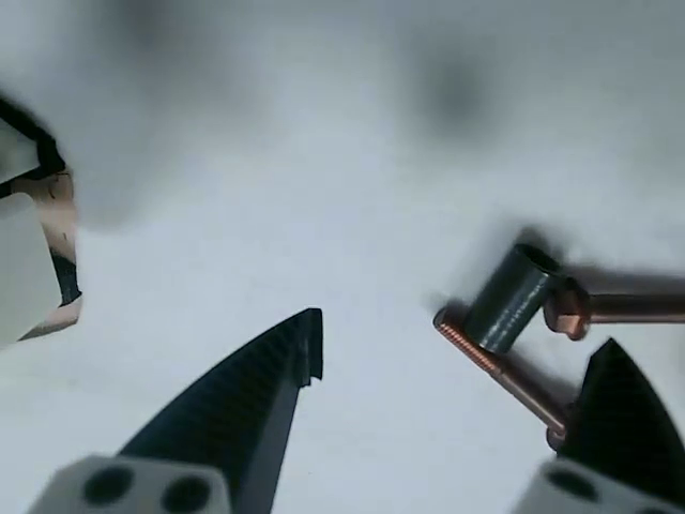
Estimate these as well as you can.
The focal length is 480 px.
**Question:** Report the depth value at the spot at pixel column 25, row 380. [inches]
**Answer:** 8.4 in.

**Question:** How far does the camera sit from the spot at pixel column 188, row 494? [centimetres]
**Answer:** 7.1 cm.

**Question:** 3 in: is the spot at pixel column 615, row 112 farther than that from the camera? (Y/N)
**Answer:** Y.

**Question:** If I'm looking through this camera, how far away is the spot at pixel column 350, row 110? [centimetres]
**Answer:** 14.9 cm.

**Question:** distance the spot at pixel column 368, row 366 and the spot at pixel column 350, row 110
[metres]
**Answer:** 0.096 m.

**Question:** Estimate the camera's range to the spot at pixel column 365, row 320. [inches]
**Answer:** 7.1 in.

